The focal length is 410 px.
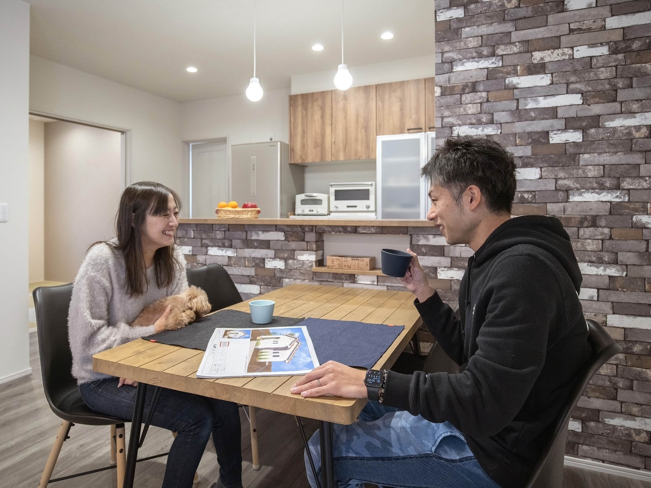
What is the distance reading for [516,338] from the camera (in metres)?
0.77

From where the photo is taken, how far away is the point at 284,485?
5.43 ft

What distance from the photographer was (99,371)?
1.13 m

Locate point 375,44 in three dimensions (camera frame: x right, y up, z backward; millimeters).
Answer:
(471, 1881, -3872)

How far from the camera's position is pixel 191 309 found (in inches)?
58.4

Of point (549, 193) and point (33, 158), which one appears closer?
point (549, 193)

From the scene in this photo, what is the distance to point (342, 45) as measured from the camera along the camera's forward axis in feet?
9.67

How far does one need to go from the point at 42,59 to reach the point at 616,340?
209 inches

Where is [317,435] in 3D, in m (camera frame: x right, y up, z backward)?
(-0.02, -0.51, -1.10)

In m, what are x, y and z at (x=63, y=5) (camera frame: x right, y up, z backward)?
(-1.97, 1.79, -3.11)

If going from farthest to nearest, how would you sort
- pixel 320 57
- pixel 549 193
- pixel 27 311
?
pixel 320 57, pixel 27 311, pixel 549 193

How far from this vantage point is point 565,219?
1.85 meters

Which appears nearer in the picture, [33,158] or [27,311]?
[27,311]

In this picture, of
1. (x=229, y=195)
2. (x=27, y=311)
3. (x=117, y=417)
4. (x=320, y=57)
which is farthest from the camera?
(x=229, y=195)

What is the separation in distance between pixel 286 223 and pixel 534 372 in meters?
1.82

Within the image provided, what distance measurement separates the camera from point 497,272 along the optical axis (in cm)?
85

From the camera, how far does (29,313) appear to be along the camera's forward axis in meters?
4.11

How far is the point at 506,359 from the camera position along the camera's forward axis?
30.4 inches

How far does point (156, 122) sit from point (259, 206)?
192 cm

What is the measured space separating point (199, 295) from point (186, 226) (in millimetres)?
1462

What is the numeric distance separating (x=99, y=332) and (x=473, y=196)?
120 cm

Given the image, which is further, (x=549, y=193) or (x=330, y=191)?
(x=330, y=191)

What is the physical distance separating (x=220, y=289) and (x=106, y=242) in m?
0.75
